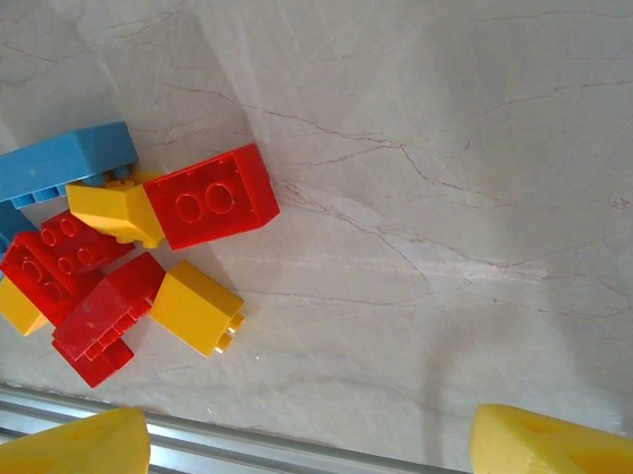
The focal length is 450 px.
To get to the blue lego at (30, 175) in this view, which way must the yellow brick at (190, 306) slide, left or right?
Left
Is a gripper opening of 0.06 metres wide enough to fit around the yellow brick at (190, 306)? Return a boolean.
True
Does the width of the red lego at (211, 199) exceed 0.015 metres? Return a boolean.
True
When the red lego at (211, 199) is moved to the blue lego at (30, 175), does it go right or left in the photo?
Left
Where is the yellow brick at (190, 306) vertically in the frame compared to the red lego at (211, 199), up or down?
Down
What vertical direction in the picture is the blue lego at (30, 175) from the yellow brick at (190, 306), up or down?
Up
